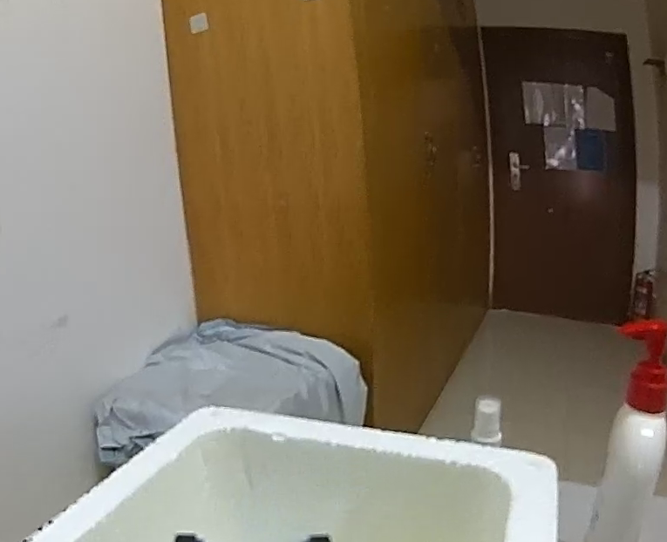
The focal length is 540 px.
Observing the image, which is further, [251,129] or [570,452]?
[570,452]

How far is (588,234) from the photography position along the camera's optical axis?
11.233 feet

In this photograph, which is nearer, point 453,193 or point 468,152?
point 453,193

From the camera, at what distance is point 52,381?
44.83 inches

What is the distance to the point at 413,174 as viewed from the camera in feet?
5.880

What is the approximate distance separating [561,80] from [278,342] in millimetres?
2971

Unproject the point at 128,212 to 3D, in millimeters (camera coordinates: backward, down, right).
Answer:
(-1382, -179, -544)

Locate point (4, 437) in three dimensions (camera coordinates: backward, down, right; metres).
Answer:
(-0.995, 0.344, -0.739)

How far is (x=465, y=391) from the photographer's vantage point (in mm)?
2409

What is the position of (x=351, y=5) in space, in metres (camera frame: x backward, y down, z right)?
(-1.294, -0.711, 0.072)

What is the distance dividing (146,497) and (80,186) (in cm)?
121.0

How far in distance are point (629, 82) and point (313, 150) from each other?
287.3 centimetres

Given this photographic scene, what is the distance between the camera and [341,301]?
57.57 inches

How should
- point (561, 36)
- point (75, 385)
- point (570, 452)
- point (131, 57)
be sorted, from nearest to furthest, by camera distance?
point (75, 385) < point (131, 57) < point (570, 452) < point (561, 36)

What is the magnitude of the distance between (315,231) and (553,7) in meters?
2.993

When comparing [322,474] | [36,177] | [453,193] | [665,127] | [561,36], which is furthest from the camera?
[561,36]

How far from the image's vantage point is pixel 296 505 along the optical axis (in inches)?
9.33

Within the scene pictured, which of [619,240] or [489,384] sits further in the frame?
[619,240]

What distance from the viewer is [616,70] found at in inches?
122.63

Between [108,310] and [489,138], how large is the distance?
9.933 ft

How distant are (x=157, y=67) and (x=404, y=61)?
2.561ft

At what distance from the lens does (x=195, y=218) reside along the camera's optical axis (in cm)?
159.5

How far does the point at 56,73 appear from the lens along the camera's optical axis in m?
1.139
